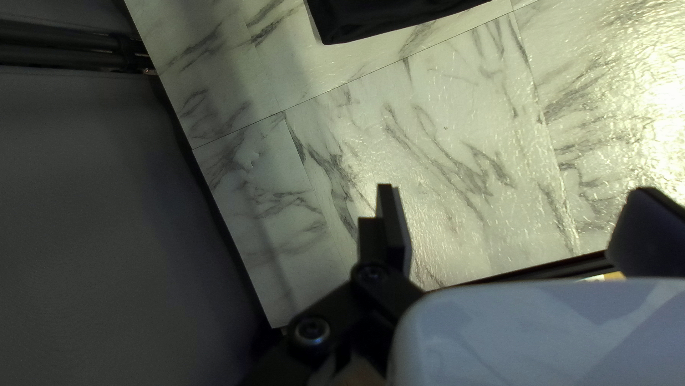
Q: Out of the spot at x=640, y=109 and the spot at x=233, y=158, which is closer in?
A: The spot at x=640, y=109.
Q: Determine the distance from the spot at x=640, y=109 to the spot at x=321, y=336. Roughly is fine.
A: Approx. 50 cm.
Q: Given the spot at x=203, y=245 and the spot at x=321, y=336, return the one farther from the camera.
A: The spot at x=203, y=245.
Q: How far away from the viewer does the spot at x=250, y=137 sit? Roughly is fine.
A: Approx. 55 cm.
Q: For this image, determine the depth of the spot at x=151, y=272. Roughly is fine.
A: Approx. 48 cm.
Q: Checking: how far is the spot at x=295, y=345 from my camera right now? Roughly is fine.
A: Approx. 9 cm.
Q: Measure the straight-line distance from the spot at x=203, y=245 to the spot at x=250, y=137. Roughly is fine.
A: Approx. 17 cm.
